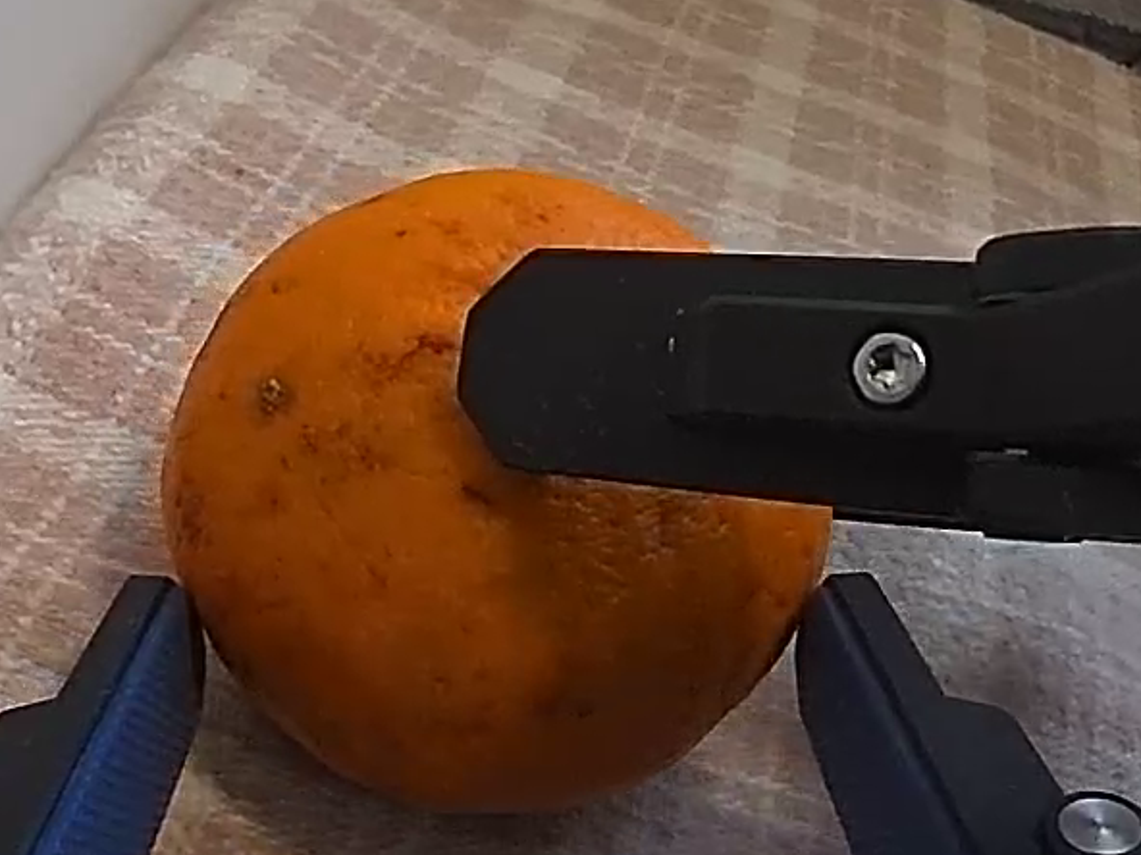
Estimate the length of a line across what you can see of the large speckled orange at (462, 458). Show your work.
Physical size ~ 6.5 cm
Endpoints: (346, 209), (617, 788)
Size in pixels = sqrt((617 - 346)**2 + (788 - 209)**2) = 639 px
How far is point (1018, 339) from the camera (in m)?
0.07
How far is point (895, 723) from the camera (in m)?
0.09
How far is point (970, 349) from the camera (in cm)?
7.1
